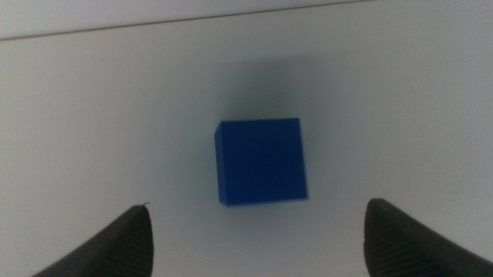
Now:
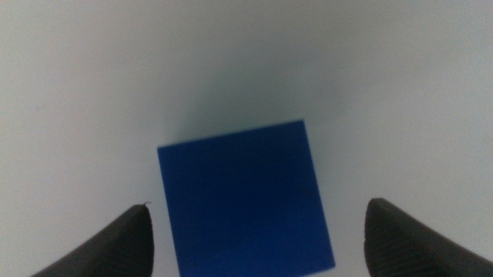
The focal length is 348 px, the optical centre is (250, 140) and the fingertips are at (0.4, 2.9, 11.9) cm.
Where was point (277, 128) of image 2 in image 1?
[284, 119]
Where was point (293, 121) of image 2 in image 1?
[293, 118]
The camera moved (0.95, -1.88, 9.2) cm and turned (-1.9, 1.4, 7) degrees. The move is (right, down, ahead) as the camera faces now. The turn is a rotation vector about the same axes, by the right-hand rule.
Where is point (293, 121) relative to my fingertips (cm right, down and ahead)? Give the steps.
Match in image 1: (293, 118)
Lens distortion: small
Without the rotation = (293, 118) rotated by (1.9, -1.4, -7) degrees = (281, 102)
Parallax in y = 102 - 121 = -19 px
Pixels from centre = 102 - 140 = -38 px
Depth = (focal length × move down - pixels from centre × move ahead) / parallax = (348 × (-1.88) - (-38) × 9.2) / (-19) = (-654.24 - (-349.6)) / (-19) = -304.64 / (-19) = 16.0 cm
Right of the camera = (x - centre x) × depth / focal length = (293 - 250) × 16.0 / 348 = 2.0 cm
Down from the camera = (y - centre y) × depth / focal length = (121 - 140) × 16.0 / 348 = -0.9 cm
From the fingertips = (right, down, depth) - fingertips = (2.0, -0.9, 16.0) - (0.4, 2.9, 11.9) = (1.6, -3.8, 4.1) cm
Would closing now pinch that exact spot? no
